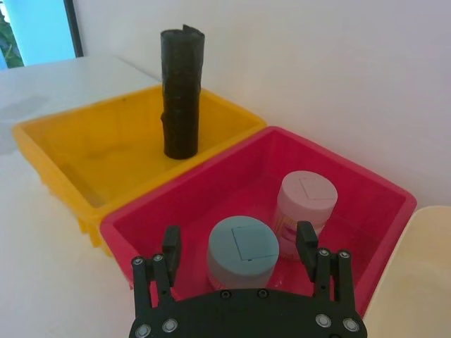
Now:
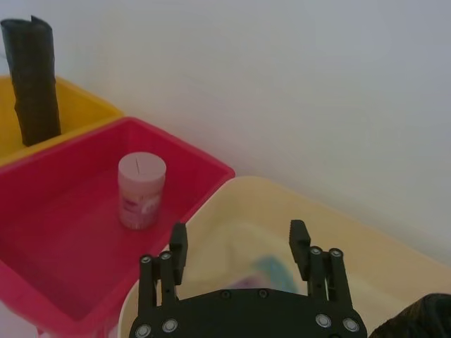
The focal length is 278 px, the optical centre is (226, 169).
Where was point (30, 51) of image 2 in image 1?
[185, 59]
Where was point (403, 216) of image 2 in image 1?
out of view
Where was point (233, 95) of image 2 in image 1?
[408, 97]
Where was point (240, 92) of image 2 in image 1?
[420, 93]
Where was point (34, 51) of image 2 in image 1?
[188, 59]
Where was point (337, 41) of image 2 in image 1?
out of view
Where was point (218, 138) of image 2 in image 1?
[376, 150]
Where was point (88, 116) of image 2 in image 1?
[222, 125]
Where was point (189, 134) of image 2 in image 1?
[335, 145]
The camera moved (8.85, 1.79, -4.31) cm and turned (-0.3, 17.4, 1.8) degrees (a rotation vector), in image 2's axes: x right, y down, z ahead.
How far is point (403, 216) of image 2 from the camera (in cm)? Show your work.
Match in image 1: out of view, so can't triangulate
Estimated depth ≈ 35.2 cm
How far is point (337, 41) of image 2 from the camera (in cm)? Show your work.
Match in image 1: out of view, so can't triangulate
Estimated depth ≈ 30.0 cm
